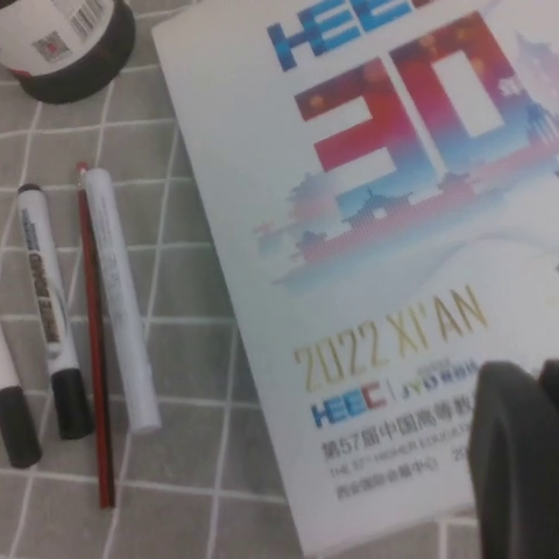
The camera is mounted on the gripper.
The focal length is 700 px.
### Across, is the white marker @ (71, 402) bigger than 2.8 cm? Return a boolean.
False

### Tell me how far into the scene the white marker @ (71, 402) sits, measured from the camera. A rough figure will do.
13 in

